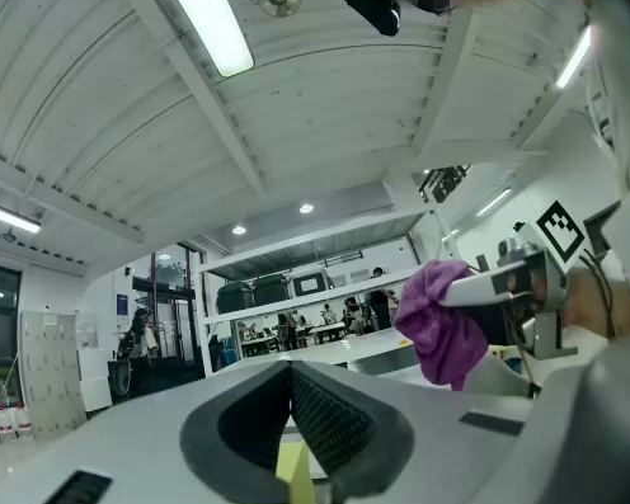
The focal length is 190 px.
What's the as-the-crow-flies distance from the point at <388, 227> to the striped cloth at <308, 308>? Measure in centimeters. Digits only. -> No striped cloth visible
Calculate the distance from the point at <323, 156> to the cloth at <440, 319>. Measure in centimeters. Digits only. -> 221
